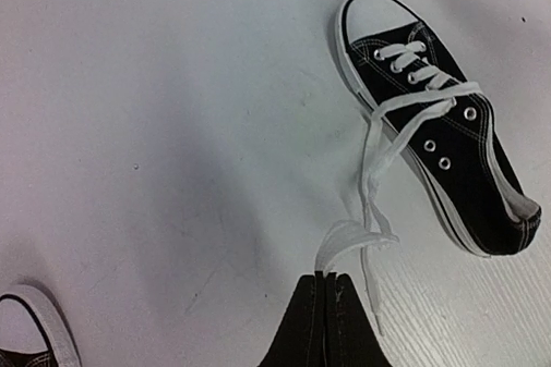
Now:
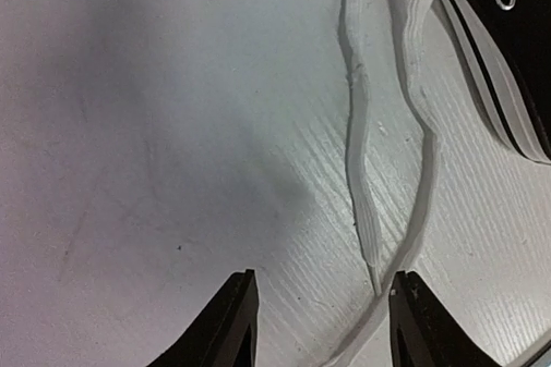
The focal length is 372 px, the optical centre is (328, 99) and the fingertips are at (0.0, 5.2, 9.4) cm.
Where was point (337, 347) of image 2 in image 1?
out of view
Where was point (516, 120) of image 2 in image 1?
[459, 230]
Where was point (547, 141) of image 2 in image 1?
[480, 241]
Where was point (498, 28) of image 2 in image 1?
[441, 180]
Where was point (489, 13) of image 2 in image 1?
[436, 173]
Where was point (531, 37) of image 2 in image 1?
[462, 182]
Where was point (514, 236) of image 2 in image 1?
[477, 309]
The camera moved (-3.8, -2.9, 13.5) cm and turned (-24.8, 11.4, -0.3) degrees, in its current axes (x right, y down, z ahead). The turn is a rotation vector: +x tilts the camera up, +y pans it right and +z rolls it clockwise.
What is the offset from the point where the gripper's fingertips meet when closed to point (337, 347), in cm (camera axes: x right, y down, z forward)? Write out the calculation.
In image 1: out of view, so can't triangulate
Depth ≈ 14.9 cm
Right of the camera ≈ 0.4 cm
Down from the camera ≈ 11.8 cm
Offset = (right, down, depth) - fingertips = (0.4, 11.8, 14.9) - (0.0, 5.2, 9.4) = (0.4, 6.6, 5.5) cm
Is that point where the fingertips would close? no
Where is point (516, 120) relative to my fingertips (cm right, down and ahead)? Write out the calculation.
In image 1: (459, 230)
Lens distortion: significant, but it mostly cancels in the depth
Corrected for the turn = (459, 230) rotated by (24.8, -11.4, 0.3) degrees = (375, 62)
Parallax in x = 375 - 516 = -141 px
Pixels from centre = 375 - 328 = 47 px
Depth = (focal length · move right - pixels from centre · move ahead) / parallax = (372 · (-3.8) - 47 · 13.5) / (-141) = (-1413.6 - 634.5) / (-141) = -2048.1 / (-141) = 14.5 cm
Right of the camera ≈ 8.0 cm
Down from the camera ≈ 0.9 cm
Offset = (right, down, depth) - fingertips = (8.0, 0.9, 14.5) - (0.0, 5.2, 9.4) = (8.0, -4.3, 5.1) cm
Is that point where the fingertips would close? no
